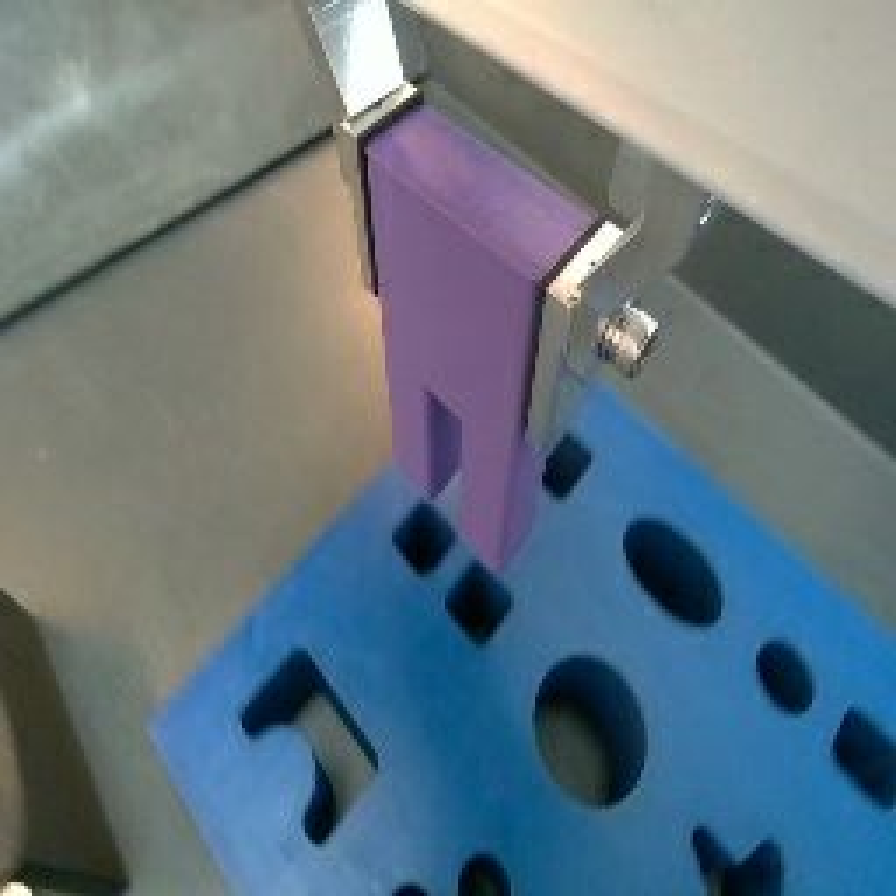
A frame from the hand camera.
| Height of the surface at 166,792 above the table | 0.0 centimetres |
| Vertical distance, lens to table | 26.6 centimetres |
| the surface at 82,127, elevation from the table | 5.0 centimetres |
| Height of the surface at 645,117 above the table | 22.4 centimetres |
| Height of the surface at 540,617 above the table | 5.0 centimetres |
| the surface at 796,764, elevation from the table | 5.0 centimetres |
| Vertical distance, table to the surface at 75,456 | 0.0 centimetres |
